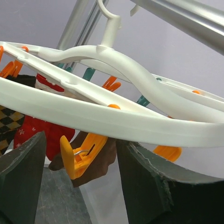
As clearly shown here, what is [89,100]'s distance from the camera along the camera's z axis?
0.158m

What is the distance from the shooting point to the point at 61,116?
10.5 cm

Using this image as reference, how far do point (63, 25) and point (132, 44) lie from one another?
0.282 m

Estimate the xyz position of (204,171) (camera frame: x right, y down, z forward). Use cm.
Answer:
(17.6, 11.5, 41.7)

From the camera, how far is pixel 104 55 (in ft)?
0.788

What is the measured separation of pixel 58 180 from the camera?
625mm

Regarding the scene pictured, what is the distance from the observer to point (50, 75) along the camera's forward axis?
0.189 m

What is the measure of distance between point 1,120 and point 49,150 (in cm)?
16.5

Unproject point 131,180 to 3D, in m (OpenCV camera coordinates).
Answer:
(0.010, 0.035, 0.106)

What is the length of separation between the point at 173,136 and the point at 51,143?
43.7 cm

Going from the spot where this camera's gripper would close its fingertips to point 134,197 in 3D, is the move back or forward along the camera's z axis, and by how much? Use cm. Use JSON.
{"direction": "back", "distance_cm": 4.7}

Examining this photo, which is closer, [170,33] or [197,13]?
[197,13]

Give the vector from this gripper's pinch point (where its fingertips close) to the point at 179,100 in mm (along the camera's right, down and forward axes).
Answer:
(79, -27, 31)

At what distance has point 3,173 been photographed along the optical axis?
69mm

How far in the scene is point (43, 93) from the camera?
103 mm

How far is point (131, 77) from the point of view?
210mm

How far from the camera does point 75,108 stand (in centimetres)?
10.4

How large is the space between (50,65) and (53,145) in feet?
1.144

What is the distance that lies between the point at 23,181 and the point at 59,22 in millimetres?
716

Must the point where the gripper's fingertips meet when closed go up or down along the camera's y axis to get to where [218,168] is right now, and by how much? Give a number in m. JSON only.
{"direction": "down", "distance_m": 0.087}

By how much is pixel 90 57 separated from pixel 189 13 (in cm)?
13.9

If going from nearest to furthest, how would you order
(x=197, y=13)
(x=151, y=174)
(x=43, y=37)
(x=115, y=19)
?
1. (x=151, y=174)
2. (x=197, y=13)
3. (x=115, y=19)
4. (x=43, y=37)

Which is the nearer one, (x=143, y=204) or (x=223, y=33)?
(x=143, y=204)

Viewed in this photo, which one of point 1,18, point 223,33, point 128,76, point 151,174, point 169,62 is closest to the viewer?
point 151,174

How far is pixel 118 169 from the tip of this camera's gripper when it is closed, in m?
0.458

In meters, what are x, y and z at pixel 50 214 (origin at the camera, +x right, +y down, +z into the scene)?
(-0.166, 0.280, 0.529)

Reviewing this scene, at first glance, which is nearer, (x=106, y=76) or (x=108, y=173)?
(x=108, y=173)
